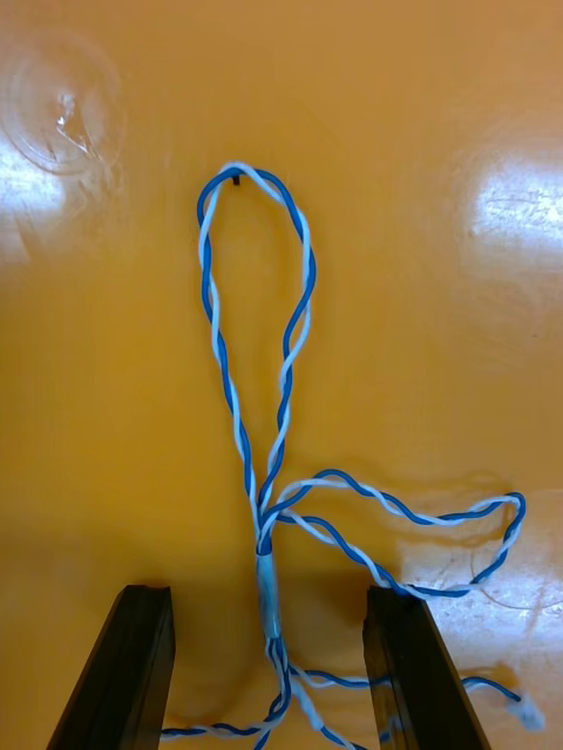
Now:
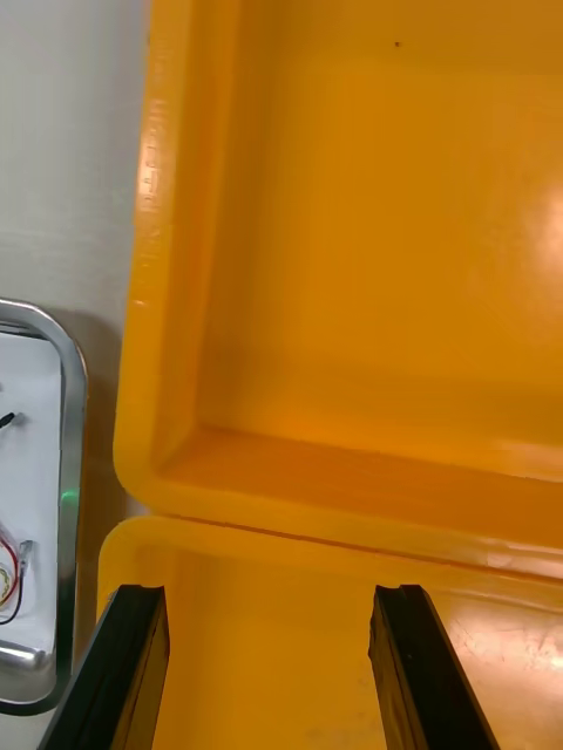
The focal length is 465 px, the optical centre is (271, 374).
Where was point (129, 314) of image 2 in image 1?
out of view
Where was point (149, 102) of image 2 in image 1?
out of view
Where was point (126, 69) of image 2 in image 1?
out of view
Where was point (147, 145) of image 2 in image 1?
out of view
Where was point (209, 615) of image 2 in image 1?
out of view
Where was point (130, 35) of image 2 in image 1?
out of view
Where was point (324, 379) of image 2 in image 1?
out of view
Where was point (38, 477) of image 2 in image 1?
out of view
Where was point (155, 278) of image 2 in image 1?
out of view
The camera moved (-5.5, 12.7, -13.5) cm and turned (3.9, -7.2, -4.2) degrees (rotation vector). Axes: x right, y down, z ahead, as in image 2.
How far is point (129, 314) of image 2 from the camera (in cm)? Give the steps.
Same point in image 1: out of view, so can't triangulate
Estimated depth ≈ 18.9 cm
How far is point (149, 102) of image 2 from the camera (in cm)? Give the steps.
Same point in image 1: out of view, so can't triangulate
Estimated depth ≈ 17.2 cm
